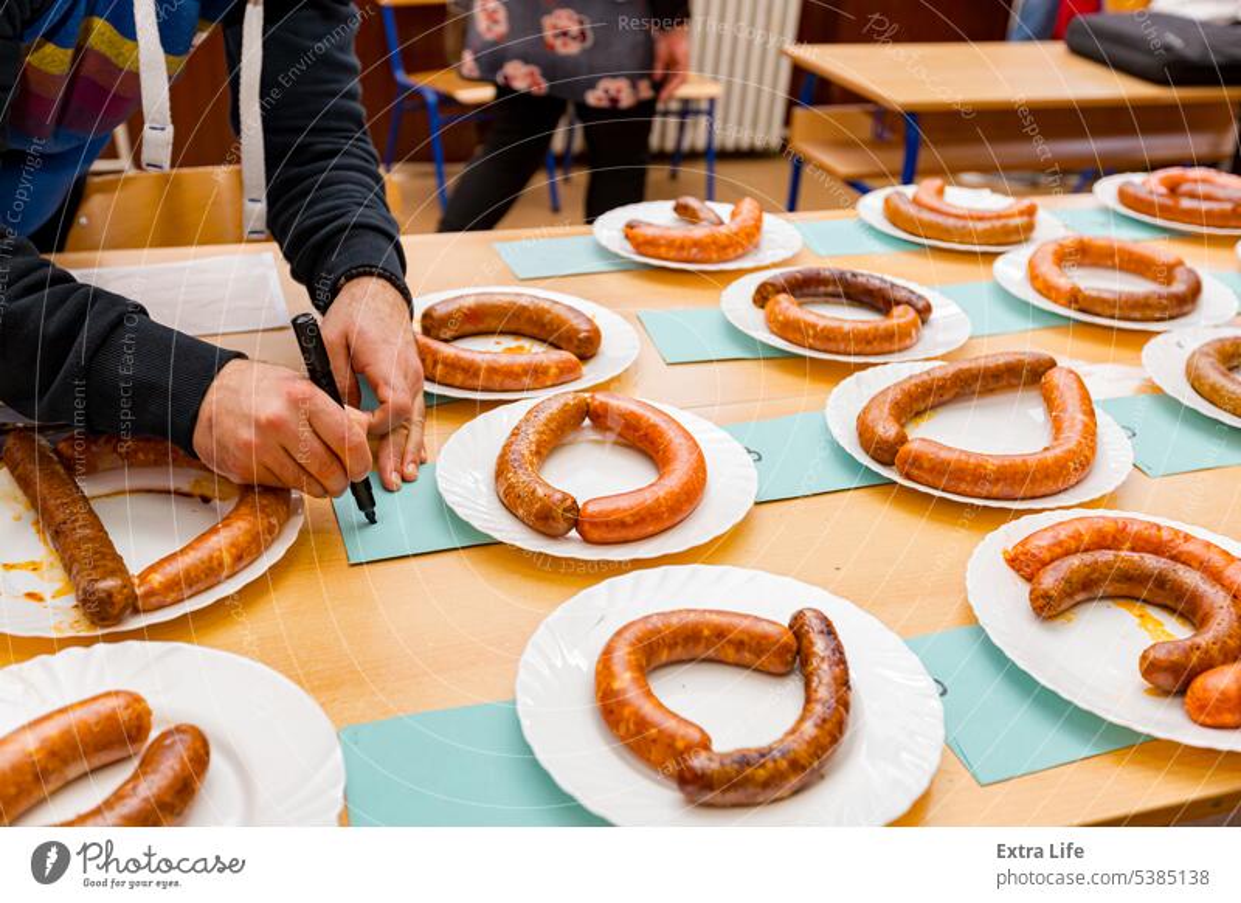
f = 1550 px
**Question:** How wide is the sausage ring at (691, 739) from the gripper's point of view? Answer in a sentence.
**Answer:** The width across the sausage ring at (691, 739) works out to 0.141m.

**Question:** What's the length of the vector from the white paper plate at (728, 705) to the teal paper mat at (452, 771)? Answer in a sentence.
**Answer:** The white paper plate at (728, 705) and the teal paper mat at (452, 771) sit about 0.164m from each other.

**Question:** How long do you think the white paper plate at (728, 705) is? Answer in a sentence.
**Answer:** The true length of the white paper plate at (728, 705), not its pixel size, is 0.245m.

